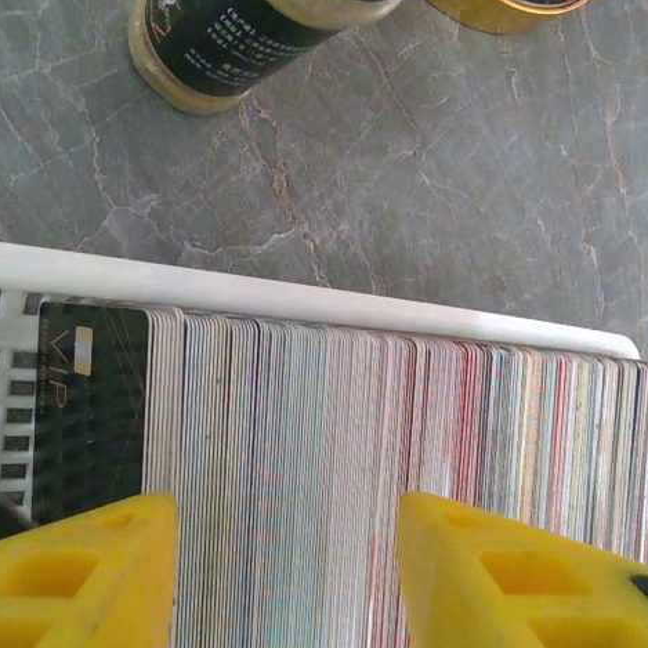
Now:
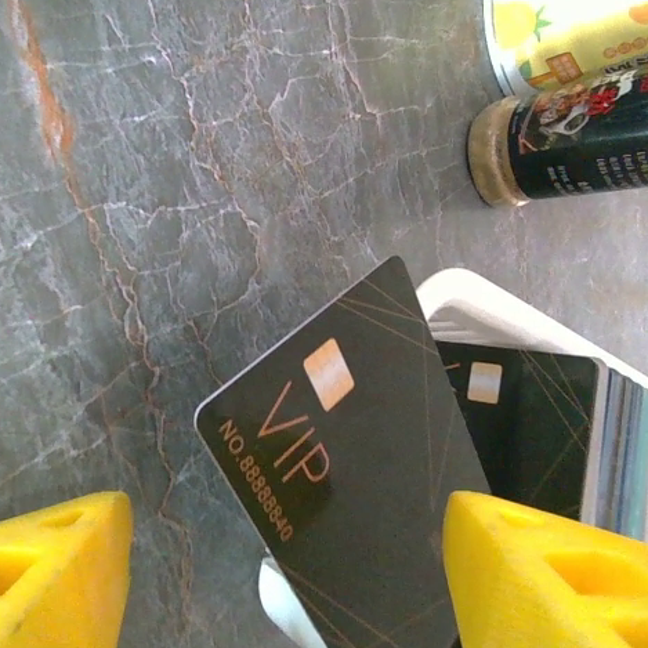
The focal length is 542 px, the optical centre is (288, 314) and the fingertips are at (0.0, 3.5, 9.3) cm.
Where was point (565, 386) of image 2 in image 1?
[124, 348]
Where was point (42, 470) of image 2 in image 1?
out of view
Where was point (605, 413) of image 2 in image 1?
[182, 378]
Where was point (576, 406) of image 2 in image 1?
[133, 374]
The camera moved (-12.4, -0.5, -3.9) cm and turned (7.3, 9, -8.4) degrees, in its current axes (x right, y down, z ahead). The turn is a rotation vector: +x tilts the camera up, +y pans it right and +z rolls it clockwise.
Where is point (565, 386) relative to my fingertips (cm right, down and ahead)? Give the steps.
In image 1: (124, 348)
Lens distortion: small
Without the rotation = (124, 348) rotated by (-7.3, -9, 8.4) degrees = (14, 390)
Disparity in x = 14 − 565 = -551 px
Pixels from centre = 14 − 288 = -274 px
Depth = (focal length × move right − pixels from centre × move ahead) / disparity = (542 × (-12.4) − (-274) × (-3.9)) / (-551) = (-6720.8 − 1068.6) / (-551) = -7789.4 / (-551) = 14.1 cm
Right of the camera = (x − centre x) × depth / focal length = (565 − 288) × 14.1 / 542 = 7.2 cm
Down from the camera = (y − centre y) × depth / focal length = (386 − 314) × 14.1 / 542 = 1.9 cm
From the fingertips = (right, down, depth) − fingertips = (7.2, 1.9, 14.1) − (0.0, 3.5, 9.3) = (7.2, -1.6, 4.8) cm
Between the fingers? no
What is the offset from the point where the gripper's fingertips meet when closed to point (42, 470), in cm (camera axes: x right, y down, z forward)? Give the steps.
In image 1: out of view, so can't triangulate
Depth ≈ 10.8 cm
Right of the camera = (x − centre x) × depth / focal length = (42 − 288) × 10.8 / 542 = -4.9 cm
Down from the camera = (y − centre y) × depth / focal length = (470 − 314) × 10.8 / 542 = 3.1 cm
From the fingertips = (right, down, depth) − fingertips = (-4.9, 3.1, 10.8) − (0.0, 3.5, 9.3) = (-4.9, -0.4, 1.5) cm
Between the fingers? no
